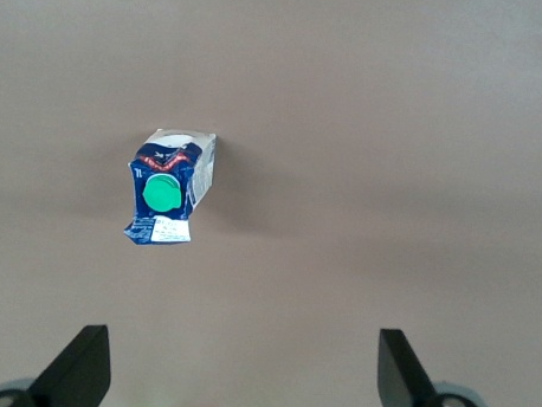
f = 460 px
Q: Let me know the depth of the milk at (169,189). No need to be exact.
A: 0.41 m
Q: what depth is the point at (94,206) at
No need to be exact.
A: 0.61 m
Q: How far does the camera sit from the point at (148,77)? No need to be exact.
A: 0.56 m
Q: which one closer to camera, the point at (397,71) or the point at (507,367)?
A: The point at (397,71)
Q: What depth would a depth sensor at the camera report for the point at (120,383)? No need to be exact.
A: 0.70 m
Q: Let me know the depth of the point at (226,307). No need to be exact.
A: 0.66 m
